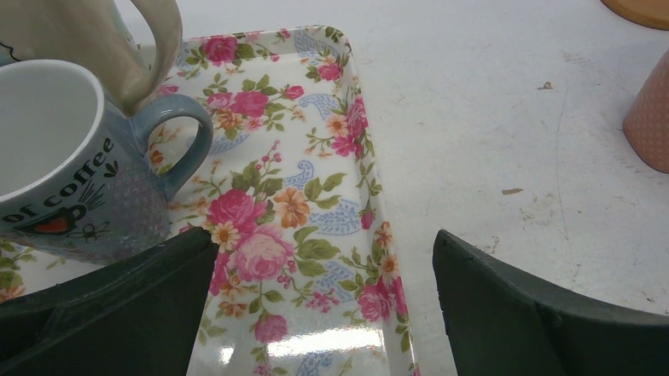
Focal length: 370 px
Of the right or left border of the picture, which does the blue cup sit nearer to?
left
If the gripper needs to reach the blue cup, does it go left or right from the camera's viewpoint?
left
